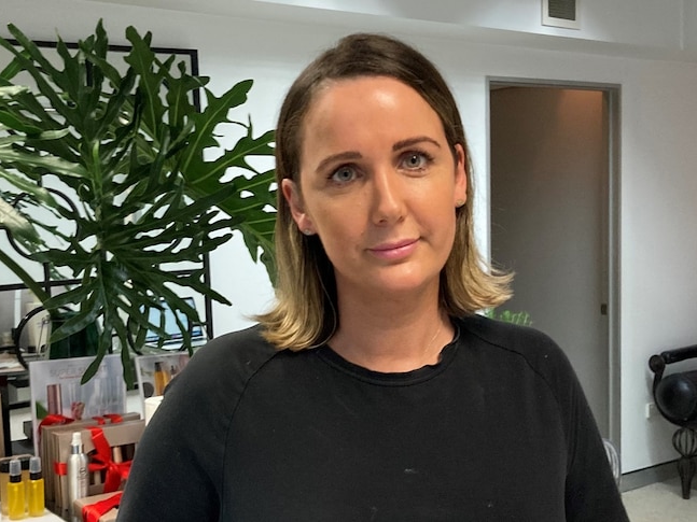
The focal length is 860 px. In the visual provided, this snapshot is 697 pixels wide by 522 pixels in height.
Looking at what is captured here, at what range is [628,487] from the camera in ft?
16.1

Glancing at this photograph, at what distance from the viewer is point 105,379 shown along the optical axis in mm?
2294

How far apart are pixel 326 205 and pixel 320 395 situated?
24 cm

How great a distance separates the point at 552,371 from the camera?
115 centimetres

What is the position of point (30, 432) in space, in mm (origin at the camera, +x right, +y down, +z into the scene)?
(-878, 473, 2377)

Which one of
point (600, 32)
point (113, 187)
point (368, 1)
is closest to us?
point (113, 187)

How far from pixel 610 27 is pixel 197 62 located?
7.07 ft

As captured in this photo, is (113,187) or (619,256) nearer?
(113,187)

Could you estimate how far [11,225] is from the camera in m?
1.62

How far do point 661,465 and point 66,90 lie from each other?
4.39m

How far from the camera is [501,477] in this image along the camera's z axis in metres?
1.05

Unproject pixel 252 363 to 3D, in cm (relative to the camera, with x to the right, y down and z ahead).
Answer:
(-12, 13, 109)

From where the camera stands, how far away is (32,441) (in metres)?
2.30

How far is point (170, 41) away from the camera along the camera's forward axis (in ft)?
11.0

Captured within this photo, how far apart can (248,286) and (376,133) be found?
2633 mm

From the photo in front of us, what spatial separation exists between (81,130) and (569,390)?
116cm

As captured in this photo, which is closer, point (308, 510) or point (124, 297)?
point (308, 510)

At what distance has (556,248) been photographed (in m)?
5.26

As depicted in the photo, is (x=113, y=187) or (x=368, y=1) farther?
(x=368, y=1)

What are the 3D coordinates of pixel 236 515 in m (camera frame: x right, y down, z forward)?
(-0.13, 0.30, 1.03)

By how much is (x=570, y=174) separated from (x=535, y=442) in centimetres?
429

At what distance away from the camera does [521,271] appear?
18.1ft

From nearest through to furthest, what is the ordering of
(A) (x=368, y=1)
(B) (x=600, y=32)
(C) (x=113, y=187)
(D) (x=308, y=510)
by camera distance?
(D) (x=308, y=510), (C) (x=113, y=187), (A) (x=368, y=1), (B) (x=600, y=32)
